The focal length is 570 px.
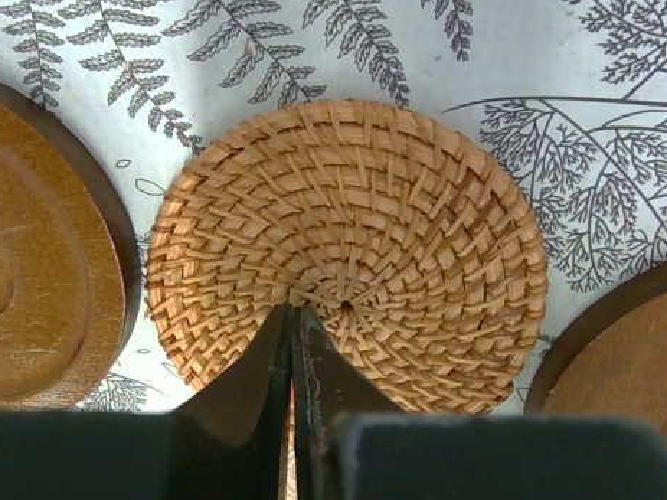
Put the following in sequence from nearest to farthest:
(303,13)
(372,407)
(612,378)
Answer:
1. (372,407)
2. (303,13)
3. (612,378)

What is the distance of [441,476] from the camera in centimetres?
3.3

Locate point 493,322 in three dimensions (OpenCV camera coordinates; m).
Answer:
(0.041, 0.018, 0.147)

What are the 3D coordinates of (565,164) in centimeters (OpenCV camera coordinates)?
(5.5, -2.0, 13.7)

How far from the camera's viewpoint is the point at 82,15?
130 millimetres

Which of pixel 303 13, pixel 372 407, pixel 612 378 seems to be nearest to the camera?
pixel 372 407

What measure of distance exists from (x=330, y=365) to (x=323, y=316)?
0.170 feet

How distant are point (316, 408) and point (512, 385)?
0.091 m

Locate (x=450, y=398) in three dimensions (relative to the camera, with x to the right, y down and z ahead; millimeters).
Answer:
(32, 41, 159)

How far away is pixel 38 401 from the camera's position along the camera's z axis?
0.168 m

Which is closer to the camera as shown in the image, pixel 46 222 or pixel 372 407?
pixel 372 407

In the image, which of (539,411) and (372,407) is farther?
(539,411)

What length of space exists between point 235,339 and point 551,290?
0.281 ft

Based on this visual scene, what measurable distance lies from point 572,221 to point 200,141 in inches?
3.73

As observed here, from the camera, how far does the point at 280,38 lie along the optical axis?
0.129 m

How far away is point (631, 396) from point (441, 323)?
55mm

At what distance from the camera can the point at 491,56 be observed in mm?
128

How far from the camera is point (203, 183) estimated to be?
139 mm

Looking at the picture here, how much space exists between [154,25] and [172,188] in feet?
0.128

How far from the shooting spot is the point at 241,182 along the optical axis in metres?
0.138

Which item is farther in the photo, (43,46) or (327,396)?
(43,46)

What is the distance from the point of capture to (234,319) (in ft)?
0.504

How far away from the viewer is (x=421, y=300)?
14.7cm
